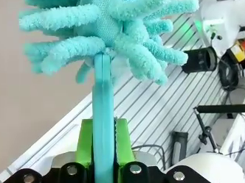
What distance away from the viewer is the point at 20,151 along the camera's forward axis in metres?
0.388

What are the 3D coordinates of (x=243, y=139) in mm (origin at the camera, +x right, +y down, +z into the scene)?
(493, 200, 997)

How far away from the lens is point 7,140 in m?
0.374

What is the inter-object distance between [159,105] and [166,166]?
20.1 centimetres

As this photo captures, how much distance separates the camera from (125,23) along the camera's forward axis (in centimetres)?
11.8

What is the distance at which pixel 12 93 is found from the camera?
381 mm

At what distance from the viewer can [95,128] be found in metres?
0.119

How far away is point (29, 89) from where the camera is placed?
39.8 centimetres

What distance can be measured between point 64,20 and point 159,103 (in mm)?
720

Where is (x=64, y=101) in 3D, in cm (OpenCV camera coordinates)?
(-9.7, 1.8, 44.1)

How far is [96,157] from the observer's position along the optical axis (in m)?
0.116

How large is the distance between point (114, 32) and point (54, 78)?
329 mm

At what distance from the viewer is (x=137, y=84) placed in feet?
2.475

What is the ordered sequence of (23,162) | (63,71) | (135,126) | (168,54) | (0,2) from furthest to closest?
(135,126)
(23,162)
(63,71)
(0,2)
(168,54)

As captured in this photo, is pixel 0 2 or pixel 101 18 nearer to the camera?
pixel 101 18

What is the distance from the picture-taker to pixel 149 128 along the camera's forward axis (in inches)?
30.74

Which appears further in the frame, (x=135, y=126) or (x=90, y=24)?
(x=135, y=126)

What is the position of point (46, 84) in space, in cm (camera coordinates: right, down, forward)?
(-12.2, -1.1, 41.9)

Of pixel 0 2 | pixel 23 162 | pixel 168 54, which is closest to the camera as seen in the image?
pixel 168 54

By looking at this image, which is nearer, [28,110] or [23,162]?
[28,110]

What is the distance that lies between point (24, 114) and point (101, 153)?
31.2 cm

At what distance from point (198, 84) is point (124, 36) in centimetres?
89.1

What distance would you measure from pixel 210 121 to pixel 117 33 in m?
0.974
